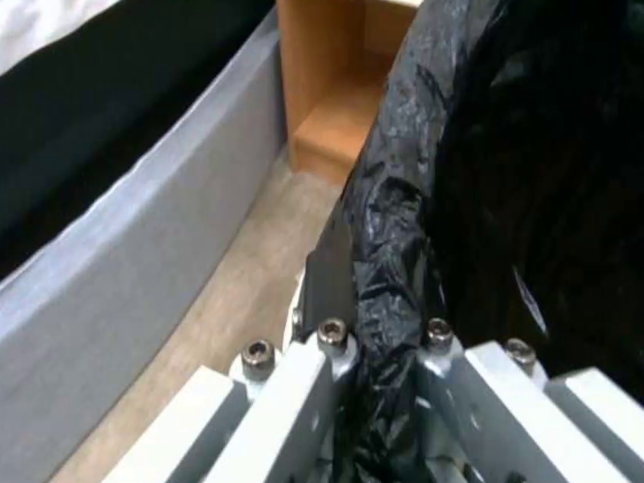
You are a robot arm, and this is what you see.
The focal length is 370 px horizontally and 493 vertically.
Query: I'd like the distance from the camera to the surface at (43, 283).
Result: 37.8 cm
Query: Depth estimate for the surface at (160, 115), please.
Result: 48.7 cm
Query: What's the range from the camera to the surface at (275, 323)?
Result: 55.1 cm
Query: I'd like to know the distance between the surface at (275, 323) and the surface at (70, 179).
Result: 28.8 cm
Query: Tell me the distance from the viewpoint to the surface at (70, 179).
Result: 40.7 cm
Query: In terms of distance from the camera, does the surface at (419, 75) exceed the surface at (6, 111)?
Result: no
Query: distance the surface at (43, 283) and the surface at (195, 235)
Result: 19.4 cm
